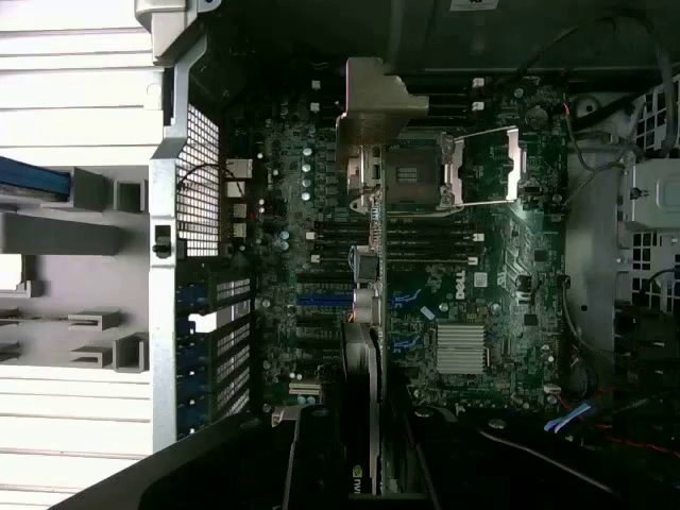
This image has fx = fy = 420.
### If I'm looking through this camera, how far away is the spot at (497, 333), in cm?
37.8 centimetres

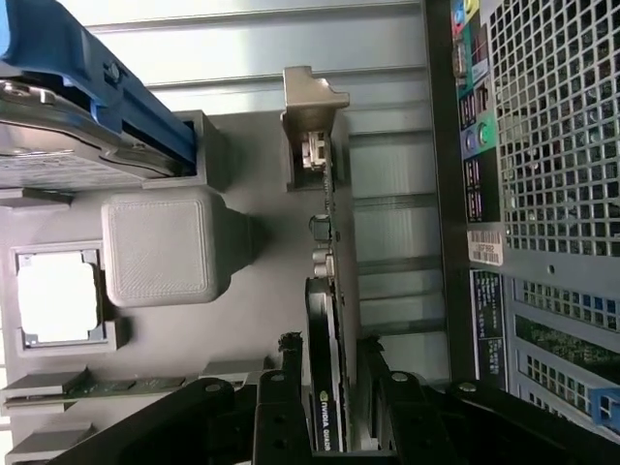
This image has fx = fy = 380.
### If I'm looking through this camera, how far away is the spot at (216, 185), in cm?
20.8 centimetres

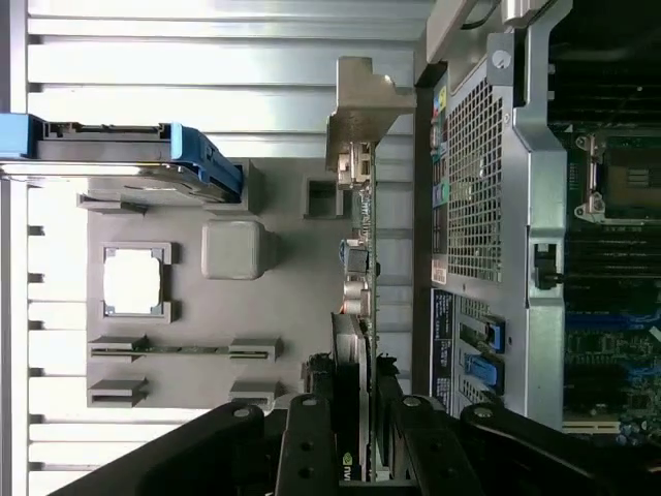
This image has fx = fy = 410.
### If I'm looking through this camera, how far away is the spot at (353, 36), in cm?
33.9 centimetres

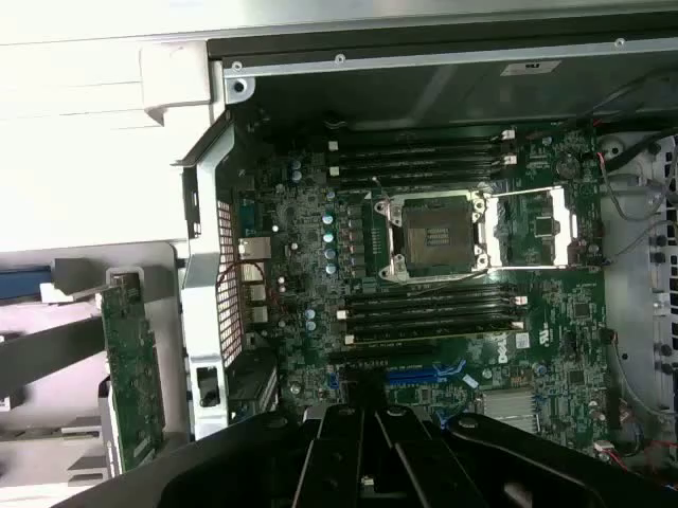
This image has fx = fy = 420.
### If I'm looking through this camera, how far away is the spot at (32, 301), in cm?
31.6 centimetres

